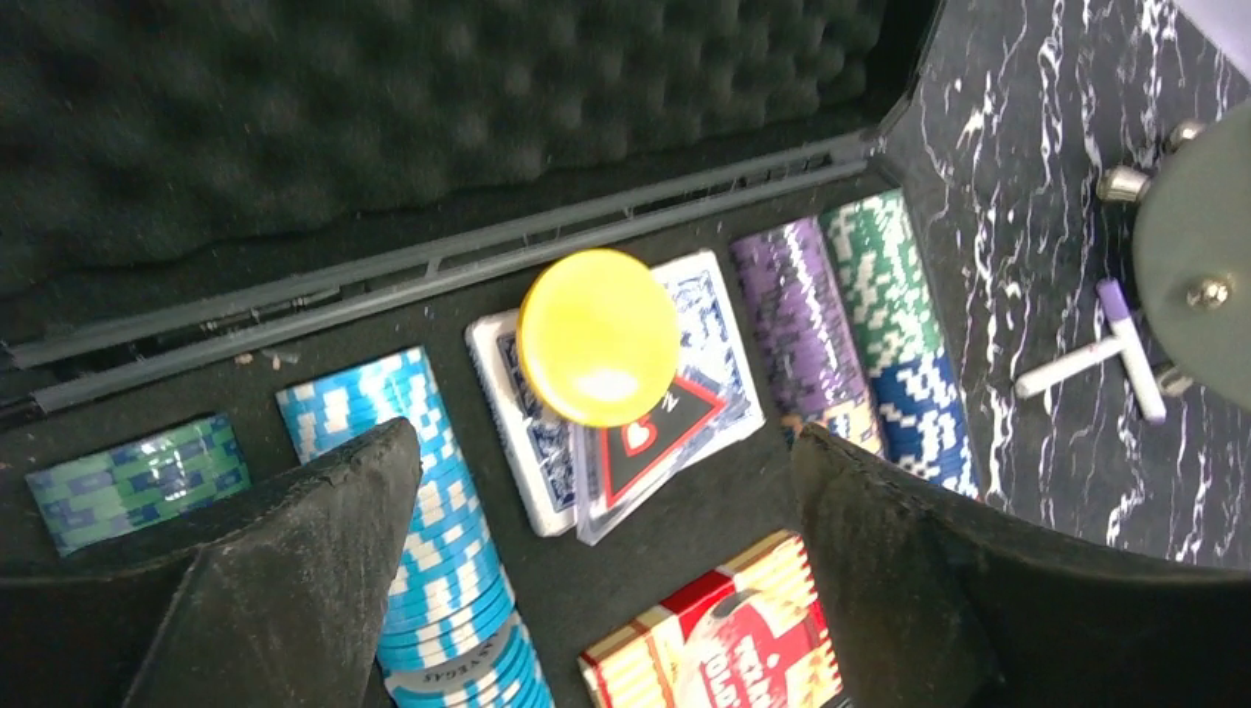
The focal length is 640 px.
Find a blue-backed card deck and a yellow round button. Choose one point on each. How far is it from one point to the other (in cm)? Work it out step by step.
Blue-backed card deck: at (531, 427), depth ≈ 18.6 cm
Yellow round button: at (596, 323), depth ≈ 17.9 cm
Offset in the image plane ≈ 3.5 cm
Depth offset = 18.6 - 17.9 = 0.7 cm
Distance = sqrt(offset in the image plane^2 + depth offset^2) = sqrt(3.5^2 + 0.7^2) = 3.6 cm
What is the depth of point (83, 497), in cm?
13.3
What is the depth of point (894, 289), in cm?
25.2
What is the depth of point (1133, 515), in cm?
47.0
